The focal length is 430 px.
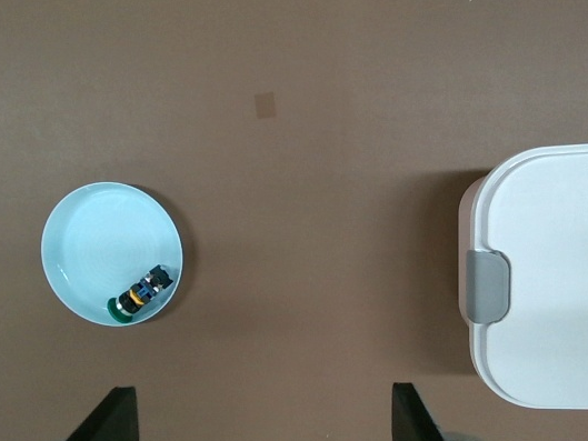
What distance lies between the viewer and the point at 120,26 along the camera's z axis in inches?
20.71

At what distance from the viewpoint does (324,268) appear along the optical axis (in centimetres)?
53.8

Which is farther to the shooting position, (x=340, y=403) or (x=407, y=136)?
(x=340, y=403)

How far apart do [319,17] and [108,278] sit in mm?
419

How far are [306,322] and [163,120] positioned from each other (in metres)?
0.309

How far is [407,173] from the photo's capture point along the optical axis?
0.517 meters

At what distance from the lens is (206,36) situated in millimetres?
519

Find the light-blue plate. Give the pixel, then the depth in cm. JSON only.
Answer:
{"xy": [92, 237], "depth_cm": 55.7}

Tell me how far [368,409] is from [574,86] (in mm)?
462

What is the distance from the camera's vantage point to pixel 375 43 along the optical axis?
1.653 feet

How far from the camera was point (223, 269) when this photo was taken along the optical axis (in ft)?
1.800

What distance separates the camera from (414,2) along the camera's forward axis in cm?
49.6

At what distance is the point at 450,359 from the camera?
0.537 meters

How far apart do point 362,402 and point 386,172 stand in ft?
0.973

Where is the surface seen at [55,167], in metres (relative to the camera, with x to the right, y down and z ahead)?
(-0.308, -0.069, 0.552)

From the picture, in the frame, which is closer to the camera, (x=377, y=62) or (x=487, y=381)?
(x=487, y=381)

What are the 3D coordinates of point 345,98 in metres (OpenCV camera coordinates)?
(0.060, -0.145, 0.513)
